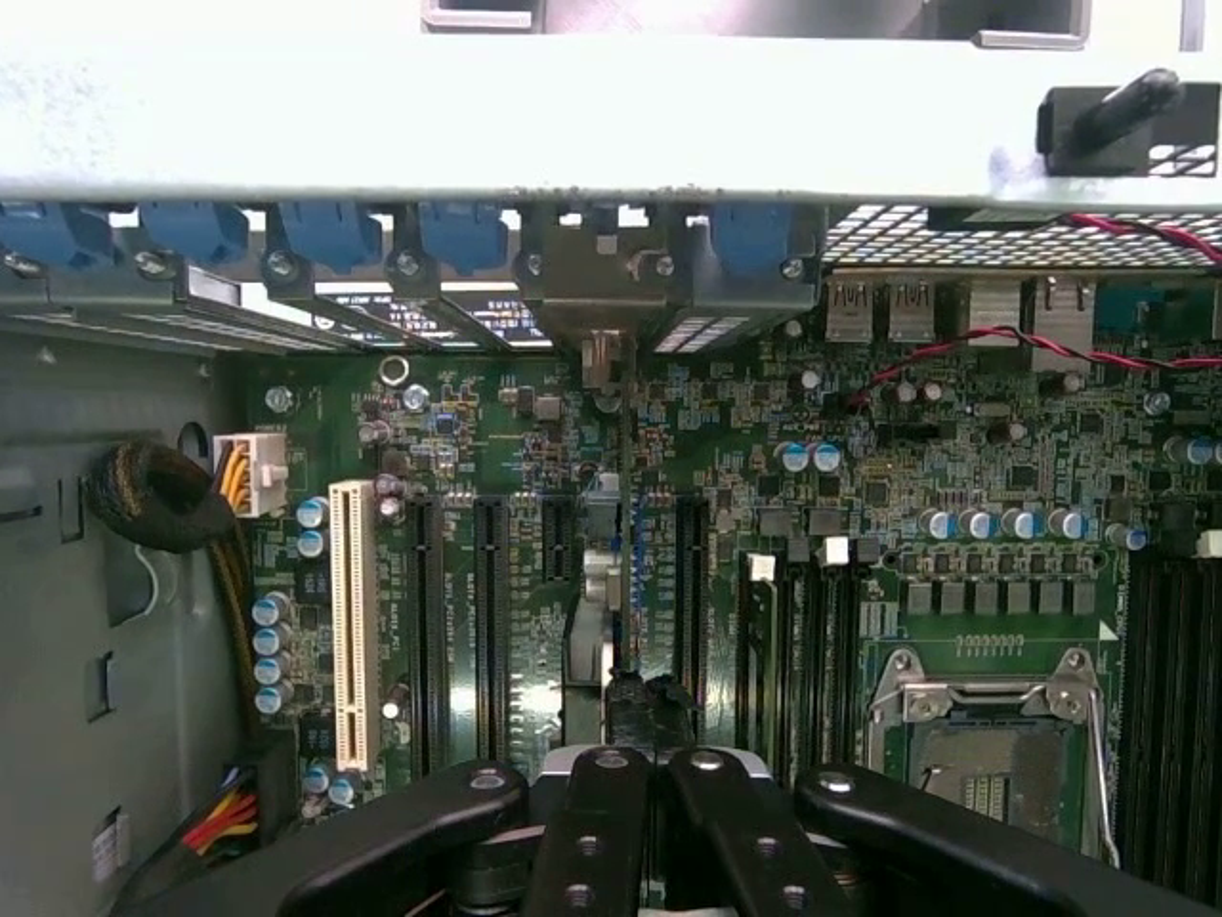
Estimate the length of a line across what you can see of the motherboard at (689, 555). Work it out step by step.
Physical size ≈ 27.6 cm
Opposite edges: (250, 535), (1131, 577)
Size in the image = √((1131 − 250)² + (577 − 535)²) = 882 px
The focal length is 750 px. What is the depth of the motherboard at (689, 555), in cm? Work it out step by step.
Distance from the camera = focal length × physical size ÷ size in the image = 750 × 27.6 ÷ 882 = 23.5 cm
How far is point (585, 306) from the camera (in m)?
0.124
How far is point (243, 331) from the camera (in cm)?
16.9
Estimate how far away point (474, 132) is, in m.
0.077
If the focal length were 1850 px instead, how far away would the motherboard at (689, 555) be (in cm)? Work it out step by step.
Distance from the camera = focal length × physical size ÷ size in the image = 1850 × 27.6 ÷ 882 = 57.9 cm
